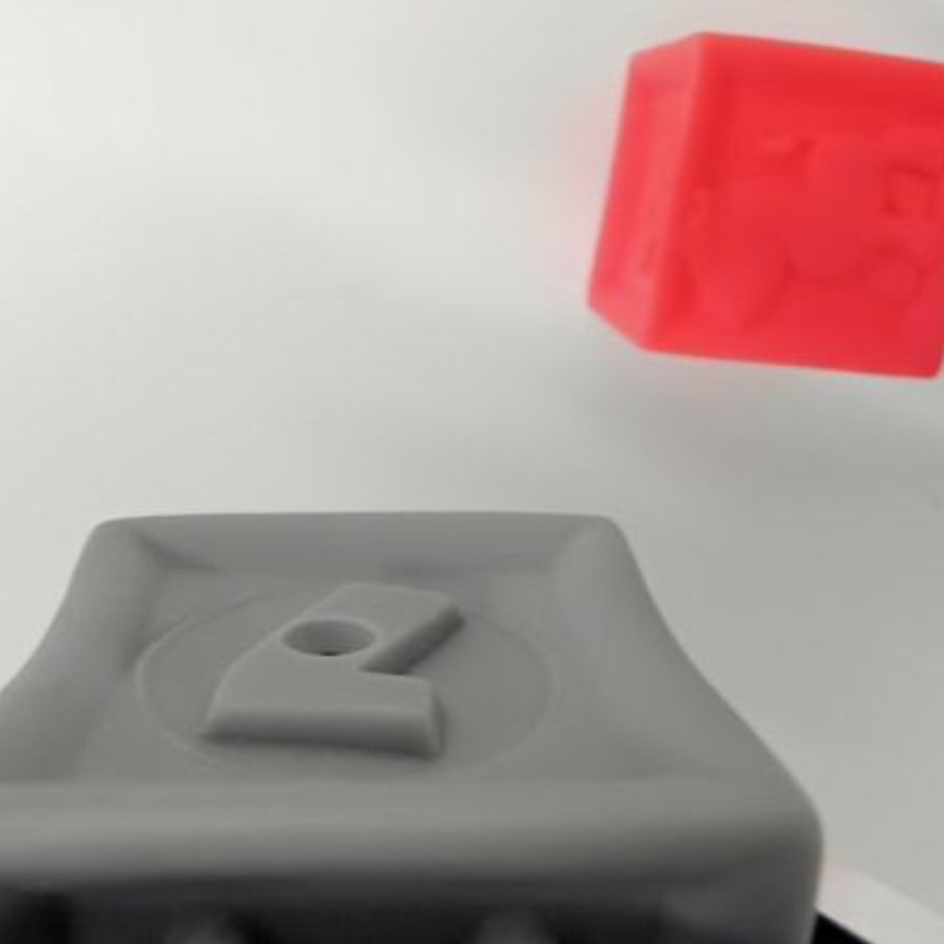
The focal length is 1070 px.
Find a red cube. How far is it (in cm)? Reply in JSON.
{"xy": [799, 189], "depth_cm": 18.7}
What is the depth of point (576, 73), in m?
0.228
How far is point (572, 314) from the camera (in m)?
0.242
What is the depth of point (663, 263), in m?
0.190
